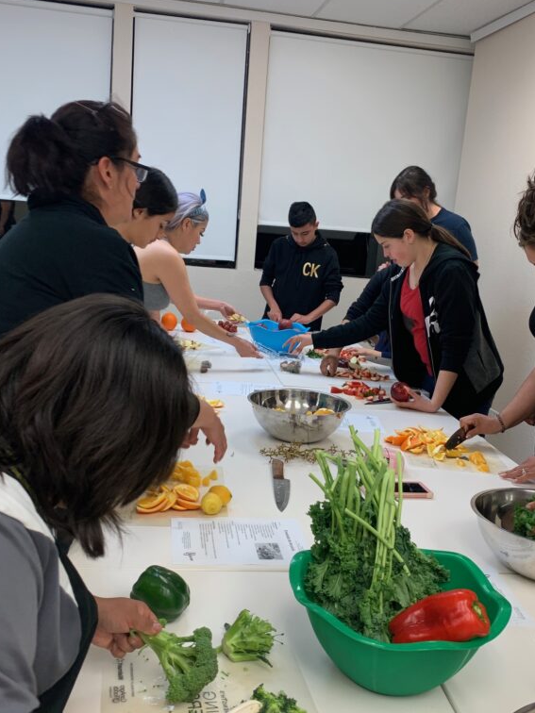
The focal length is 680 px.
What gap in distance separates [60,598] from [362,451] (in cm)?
68

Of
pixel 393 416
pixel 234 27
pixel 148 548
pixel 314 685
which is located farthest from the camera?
pixel 234 27

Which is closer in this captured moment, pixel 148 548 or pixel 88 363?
pixel 88 363

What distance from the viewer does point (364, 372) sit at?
331 cm

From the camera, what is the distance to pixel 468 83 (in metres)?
5.82

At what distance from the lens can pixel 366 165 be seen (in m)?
5.76

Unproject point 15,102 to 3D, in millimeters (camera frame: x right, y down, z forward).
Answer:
(-1944, -1961, 5259)

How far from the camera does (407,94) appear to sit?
18.8ft

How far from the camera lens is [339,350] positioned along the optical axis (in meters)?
3.64

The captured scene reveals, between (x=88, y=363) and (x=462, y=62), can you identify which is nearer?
(x=88, y=363)

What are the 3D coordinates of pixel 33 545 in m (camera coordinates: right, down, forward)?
(-0.24, 0.19, 0.69)

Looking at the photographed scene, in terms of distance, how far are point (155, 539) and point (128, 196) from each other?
0.93 m

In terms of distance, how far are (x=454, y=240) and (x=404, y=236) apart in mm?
226

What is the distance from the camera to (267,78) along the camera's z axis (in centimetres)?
550

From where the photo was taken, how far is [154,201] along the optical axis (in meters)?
2.34

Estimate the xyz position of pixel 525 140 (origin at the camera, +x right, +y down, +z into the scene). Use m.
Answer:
(1.82, -1.52, 4.83)

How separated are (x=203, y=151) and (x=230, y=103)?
0.44 m

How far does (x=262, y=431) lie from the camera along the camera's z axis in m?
2.32

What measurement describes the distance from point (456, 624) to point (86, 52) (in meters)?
5.36

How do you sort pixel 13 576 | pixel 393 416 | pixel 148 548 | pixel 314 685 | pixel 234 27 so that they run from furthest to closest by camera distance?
pixel 234 27 > pixel 393 416 > pixel 148 548 > pixel 314 685 > pixel 13 576

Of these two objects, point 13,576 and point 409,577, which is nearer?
point 13,576

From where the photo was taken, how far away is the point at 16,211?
5459 mm

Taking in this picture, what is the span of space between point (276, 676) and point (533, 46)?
4846 millimetres
